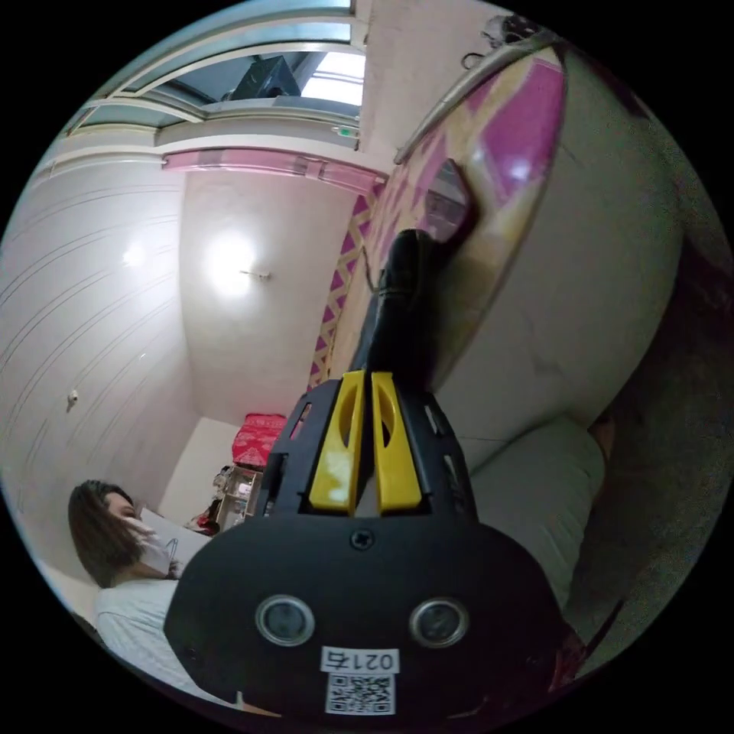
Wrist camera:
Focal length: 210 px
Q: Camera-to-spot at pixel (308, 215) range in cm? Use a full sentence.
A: The distance from the camera to the spot at pixel (308, 215) is 211 cm.
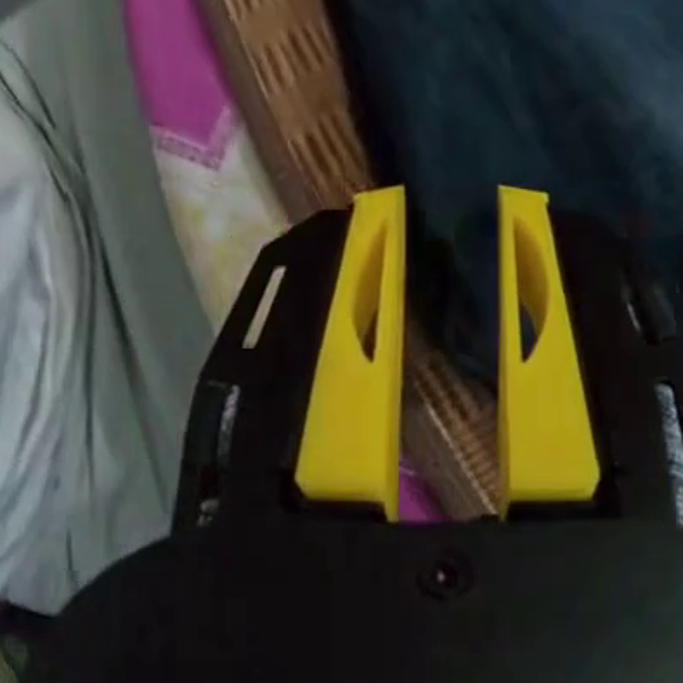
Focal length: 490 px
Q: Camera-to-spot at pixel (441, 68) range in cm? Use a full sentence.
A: The distance from the camera to the spot at pixel (441, 68) is 25 cm.
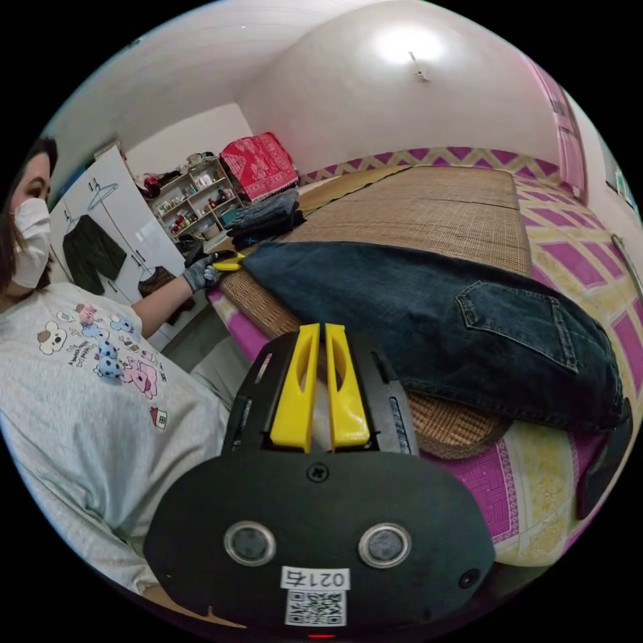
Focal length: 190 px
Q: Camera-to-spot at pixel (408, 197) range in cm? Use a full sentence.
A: The distance from the camera to the spot at pixel (408, 197) is 79 cm.
